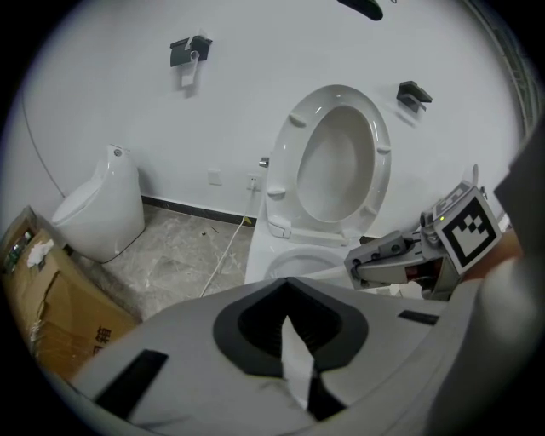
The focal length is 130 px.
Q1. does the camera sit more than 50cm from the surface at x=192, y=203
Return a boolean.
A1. True

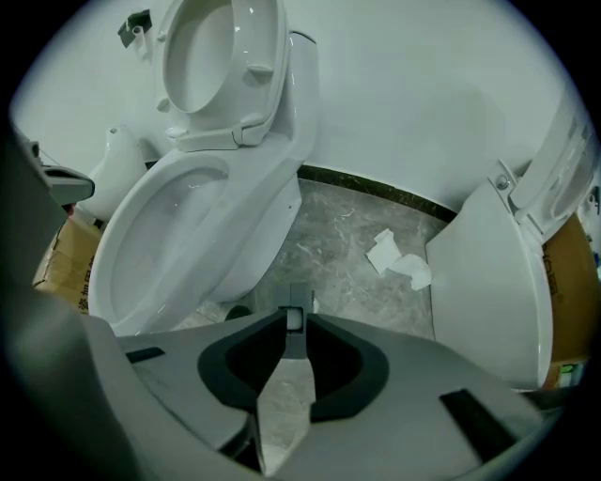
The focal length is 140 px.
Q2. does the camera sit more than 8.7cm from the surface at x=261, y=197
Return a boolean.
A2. True

